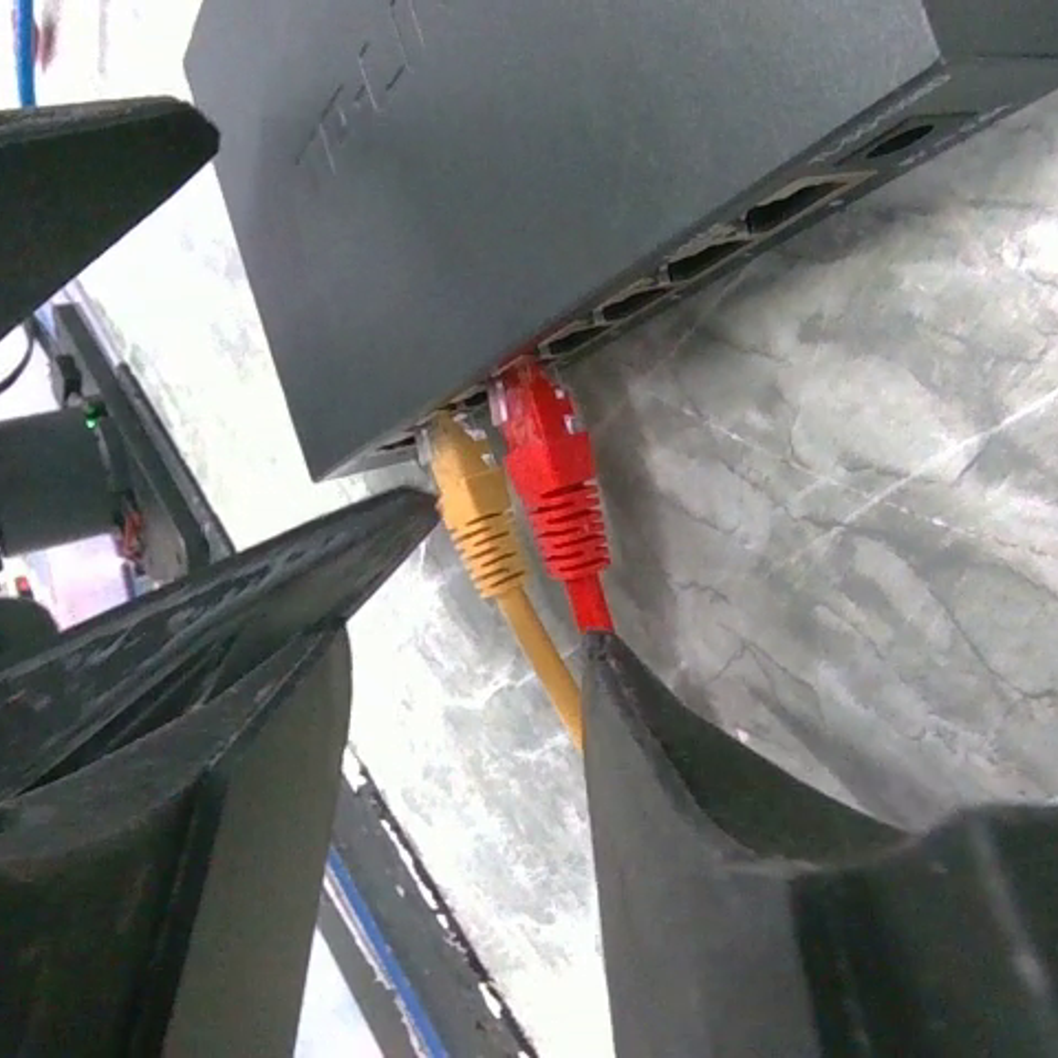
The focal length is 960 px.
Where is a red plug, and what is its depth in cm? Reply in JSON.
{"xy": [536, 417], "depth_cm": 14.9}
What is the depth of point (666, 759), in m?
0.090
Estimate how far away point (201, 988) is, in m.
0.079
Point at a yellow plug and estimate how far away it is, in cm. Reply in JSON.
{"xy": [470, 483], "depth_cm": 17.2}
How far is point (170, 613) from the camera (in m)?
0.131
